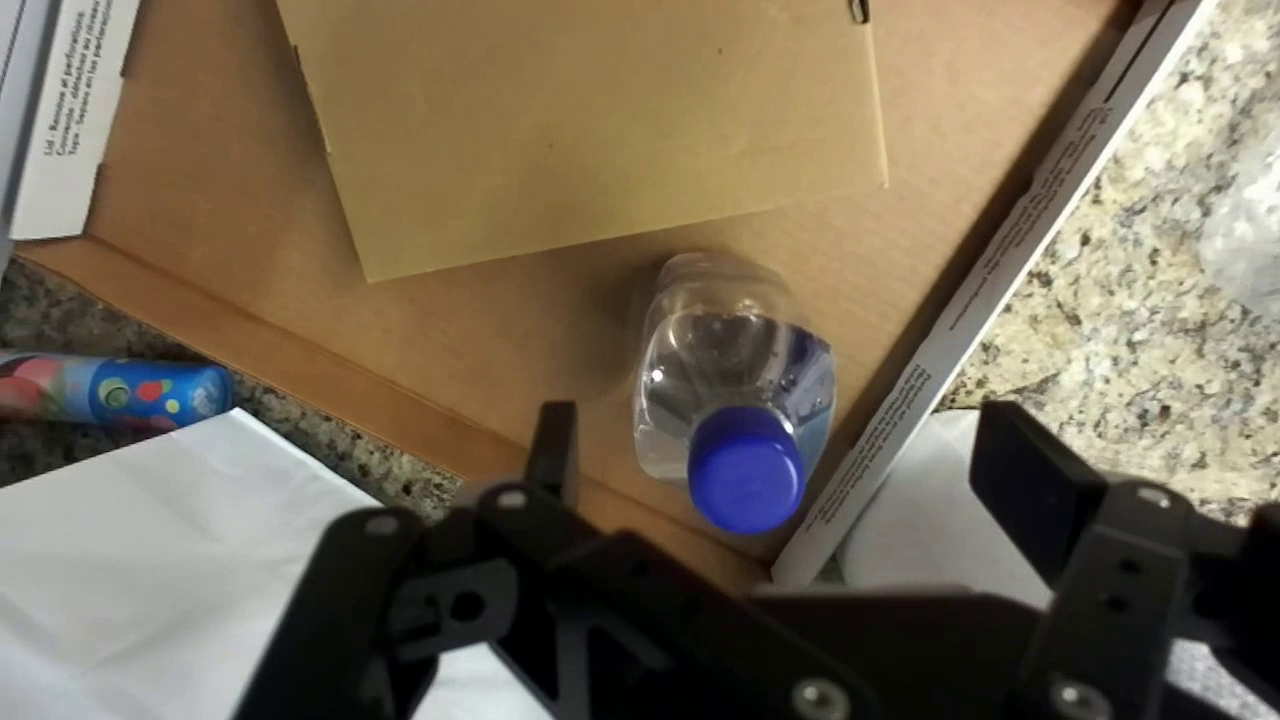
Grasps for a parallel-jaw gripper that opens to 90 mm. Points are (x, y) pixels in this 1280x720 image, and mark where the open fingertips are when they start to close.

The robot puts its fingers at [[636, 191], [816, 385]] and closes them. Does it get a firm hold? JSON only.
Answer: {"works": false, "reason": "slips"}

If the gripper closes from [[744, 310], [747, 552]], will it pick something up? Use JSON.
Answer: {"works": true}

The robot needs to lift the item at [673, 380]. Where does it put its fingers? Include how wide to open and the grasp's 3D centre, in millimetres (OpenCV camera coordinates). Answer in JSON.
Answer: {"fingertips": [[602, 456], [847, 348]], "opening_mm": 77, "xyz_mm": [22, 12, 211]}

